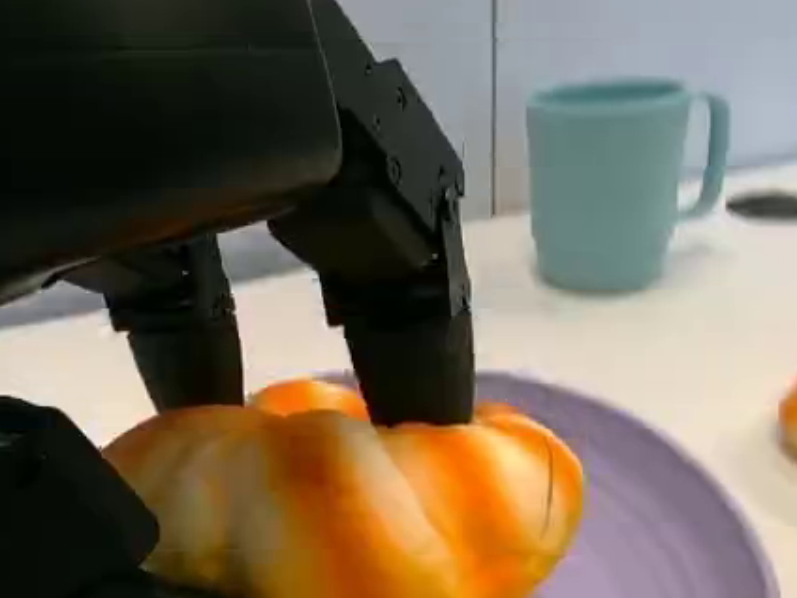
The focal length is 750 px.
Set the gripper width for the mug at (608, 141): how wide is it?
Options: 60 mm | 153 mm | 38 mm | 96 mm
96 mm
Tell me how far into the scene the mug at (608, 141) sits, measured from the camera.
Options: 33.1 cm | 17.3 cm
33.1 cm
